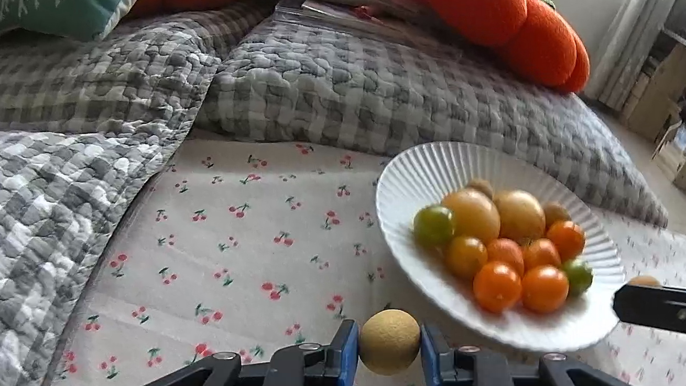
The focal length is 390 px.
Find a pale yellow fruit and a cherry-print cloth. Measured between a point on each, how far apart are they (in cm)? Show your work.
Pale yellow fruit: at (389, 337), depth ~ 14.0 cm
Cherry-print cloth: at (247, 249), depth ~ 25.9 cm
Offset across the image ~ 10.2 cm
Depth offset = 25.9 - 14.0 = 11.9 cm
Distance = sqrt(offset across the image**2 + depth offset**2) = sqrt(10.2**2 + 11.9**2) = 15.7 cm
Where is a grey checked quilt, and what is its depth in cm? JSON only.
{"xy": [293, 82], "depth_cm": 33.0}
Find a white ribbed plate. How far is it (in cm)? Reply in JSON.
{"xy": [418, 176], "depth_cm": 30.9}
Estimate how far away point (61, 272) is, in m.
0.169
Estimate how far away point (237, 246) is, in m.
0.259
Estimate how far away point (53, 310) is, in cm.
15.7
